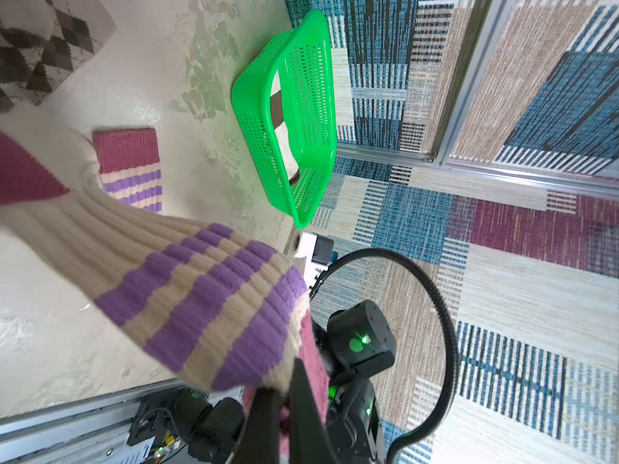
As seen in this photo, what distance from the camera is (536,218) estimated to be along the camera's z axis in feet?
2.439

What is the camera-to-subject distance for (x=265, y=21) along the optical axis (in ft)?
1.534

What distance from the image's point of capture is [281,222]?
712 millimetres

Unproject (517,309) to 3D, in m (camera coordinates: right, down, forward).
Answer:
(0.520, 0.182, 0.688)

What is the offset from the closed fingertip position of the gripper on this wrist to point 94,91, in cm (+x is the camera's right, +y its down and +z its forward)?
(-21.2, -18.1, 15.0)

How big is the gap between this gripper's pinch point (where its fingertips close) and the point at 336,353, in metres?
0.241

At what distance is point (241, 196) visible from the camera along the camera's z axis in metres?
0.521

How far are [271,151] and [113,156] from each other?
0.771 ft

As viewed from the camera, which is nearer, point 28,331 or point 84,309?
point 28,331

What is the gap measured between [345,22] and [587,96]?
0.498 m

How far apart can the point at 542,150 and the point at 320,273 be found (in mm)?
712

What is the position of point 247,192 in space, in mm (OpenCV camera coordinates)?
(-131, -77, 535)

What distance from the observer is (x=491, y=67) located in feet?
1.784

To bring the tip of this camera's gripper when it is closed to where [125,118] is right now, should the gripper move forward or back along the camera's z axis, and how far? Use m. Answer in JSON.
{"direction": "forward", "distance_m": 0.184}

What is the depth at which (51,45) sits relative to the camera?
0.209m

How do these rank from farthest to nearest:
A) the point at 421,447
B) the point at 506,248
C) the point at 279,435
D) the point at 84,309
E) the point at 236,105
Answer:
the point at 506,248 → the point at 421,447 → the point at 236,105 → the point at 84,309 → the point at 279,435

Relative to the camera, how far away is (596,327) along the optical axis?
0.645 m

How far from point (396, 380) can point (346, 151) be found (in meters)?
0.675

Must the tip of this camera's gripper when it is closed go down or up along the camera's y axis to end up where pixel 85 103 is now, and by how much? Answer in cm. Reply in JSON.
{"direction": "up", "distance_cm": 16.8}

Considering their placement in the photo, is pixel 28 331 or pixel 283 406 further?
pixel 28 331

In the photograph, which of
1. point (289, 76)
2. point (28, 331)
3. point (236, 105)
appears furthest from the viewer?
point (289, 76)

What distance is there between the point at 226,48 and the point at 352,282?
633mm

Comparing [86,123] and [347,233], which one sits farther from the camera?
[347,233]

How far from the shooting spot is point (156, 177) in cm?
33.3

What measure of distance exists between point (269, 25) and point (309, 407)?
1.926 ft

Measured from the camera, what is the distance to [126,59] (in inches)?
10.56

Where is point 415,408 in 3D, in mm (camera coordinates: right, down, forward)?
(261, 412, 672)
